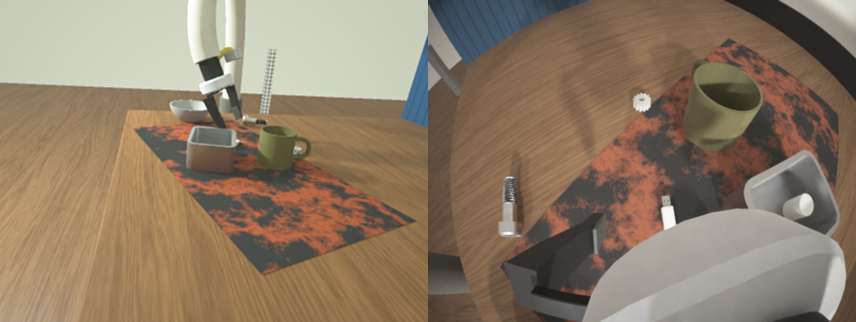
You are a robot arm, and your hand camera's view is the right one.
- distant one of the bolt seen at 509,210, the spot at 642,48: The spot at 642,48.
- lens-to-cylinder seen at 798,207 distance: 0.152 metres.
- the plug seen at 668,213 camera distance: 0.185 metres.
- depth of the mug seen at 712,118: 0.173 metres.
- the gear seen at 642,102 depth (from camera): 0.245 metres.
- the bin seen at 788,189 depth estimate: 0.194 metres.
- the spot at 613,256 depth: 0.177 metres.
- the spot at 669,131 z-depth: 0.239 metres.
